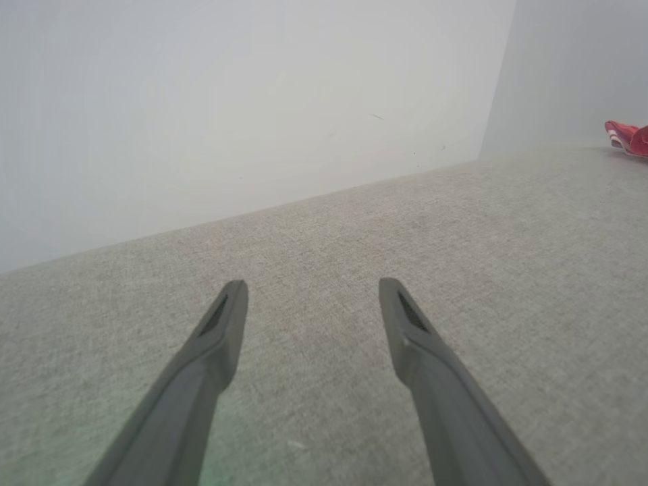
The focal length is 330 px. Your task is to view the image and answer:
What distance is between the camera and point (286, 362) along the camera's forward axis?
11.4cm

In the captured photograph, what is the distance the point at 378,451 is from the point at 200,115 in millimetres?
327

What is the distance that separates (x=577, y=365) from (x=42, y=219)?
0.393 metres

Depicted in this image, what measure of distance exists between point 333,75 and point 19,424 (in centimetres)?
39.0

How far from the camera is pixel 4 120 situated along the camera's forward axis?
0.245 metres

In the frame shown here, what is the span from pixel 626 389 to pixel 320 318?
0.099m

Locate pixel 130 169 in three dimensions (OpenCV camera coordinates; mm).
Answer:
(-188, -72, 314)

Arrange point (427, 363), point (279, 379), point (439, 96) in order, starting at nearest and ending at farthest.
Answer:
point (427, 363) → point (279, 379) → point (439, 96)

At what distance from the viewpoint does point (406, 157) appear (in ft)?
1.671

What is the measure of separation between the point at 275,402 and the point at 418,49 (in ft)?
1.514

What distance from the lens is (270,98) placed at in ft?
1.156

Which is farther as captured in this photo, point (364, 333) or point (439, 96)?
point (439, 96)

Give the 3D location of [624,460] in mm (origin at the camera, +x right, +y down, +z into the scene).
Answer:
(79, 57, 84)

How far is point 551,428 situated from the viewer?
0.092 m

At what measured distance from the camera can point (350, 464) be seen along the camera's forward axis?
0.087 metres

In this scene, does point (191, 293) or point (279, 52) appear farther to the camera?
point (279, 52)

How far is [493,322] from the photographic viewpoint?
0.397 feet

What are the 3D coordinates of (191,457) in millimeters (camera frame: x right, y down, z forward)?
(-25, 40, 61)

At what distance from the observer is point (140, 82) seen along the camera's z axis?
0.283m

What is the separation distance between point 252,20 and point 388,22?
0.170 metres

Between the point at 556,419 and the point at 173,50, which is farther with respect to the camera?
the point at 173,50

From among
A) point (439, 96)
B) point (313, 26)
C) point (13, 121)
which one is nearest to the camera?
point (13, 121)

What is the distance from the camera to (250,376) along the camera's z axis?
111mm
